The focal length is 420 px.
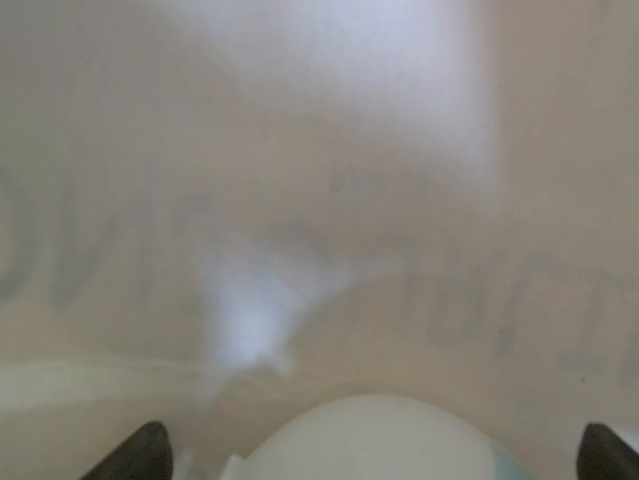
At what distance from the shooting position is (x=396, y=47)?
8.2cm

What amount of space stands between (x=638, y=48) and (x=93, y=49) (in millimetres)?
112

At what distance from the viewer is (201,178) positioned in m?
0.096

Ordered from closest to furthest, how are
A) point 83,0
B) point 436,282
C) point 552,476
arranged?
point 83,0 → point 436,282 → point 552,476

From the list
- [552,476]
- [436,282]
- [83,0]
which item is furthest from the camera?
[552,476]

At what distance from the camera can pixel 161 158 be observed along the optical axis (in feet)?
0.311

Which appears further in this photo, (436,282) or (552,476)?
(552,476)

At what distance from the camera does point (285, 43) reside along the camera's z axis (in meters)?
0.083

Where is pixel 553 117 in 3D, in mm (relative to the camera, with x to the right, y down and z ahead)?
(53, -26, 86)

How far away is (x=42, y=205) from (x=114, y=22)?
4.2 cm

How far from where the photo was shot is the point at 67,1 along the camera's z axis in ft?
0.272

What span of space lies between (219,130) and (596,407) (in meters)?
0.131

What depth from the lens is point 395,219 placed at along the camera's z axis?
0.098 m

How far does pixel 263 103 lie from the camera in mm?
89

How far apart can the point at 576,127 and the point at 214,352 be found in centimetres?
10.4

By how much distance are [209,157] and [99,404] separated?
0.075 metres

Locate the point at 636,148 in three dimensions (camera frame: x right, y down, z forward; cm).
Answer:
(7.5, -2.0, 8.7)

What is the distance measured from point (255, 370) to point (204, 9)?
3.29 inches

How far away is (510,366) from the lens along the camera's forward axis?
0.116 meters

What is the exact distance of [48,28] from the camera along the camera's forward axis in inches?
3.35

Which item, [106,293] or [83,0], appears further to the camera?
[106,293]

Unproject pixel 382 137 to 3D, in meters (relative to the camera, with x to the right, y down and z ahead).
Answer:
(0.014, -0.021, 0.090)
